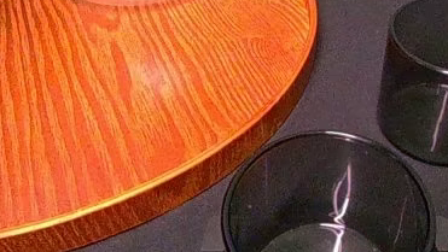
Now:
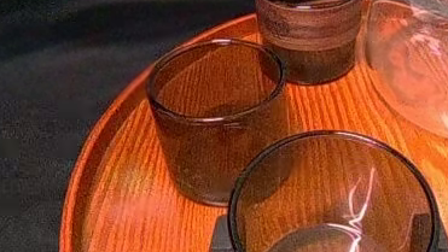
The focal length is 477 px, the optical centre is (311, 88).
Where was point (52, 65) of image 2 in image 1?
out of view
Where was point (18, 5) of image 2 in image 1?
out of view
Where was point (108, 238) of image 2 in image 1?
out of view
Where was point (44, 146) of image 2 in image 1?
out of view
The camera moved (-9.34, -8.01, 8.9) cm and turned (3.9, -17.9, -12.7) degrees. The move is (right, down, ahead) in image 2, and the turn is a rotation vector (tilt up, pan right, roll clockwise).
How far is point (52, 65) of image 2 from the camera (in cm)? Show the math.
In image 1: out of view, so can't triangulate
Depth by eye ≈ 35.1 cm
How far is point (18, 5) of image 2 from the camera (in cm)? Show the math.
In image 1: out of view, so can't triangulate
Depth by eye ≈ 43.0 cm
